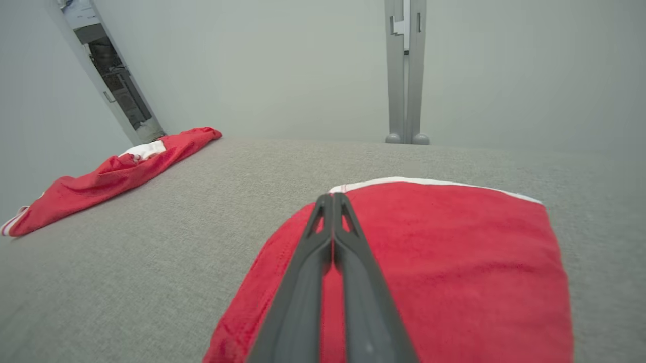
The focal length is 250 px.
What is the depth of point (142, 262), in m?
0.240
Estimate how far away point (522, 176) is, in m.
0.249
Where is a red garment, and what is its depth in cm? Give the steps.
Location: (72, 194)
Edge pixels: (102, 163), (115, 194)
Apparent size = sqrt((115 - 102)^2 + (194 - 163)^2) = 34 px
Real size ≈ 4.7 cm
Distance = focal length * real size / apparent size = 250 * 4.7 / 34 = 34.6 cm
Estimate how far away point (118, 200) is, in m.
0.352
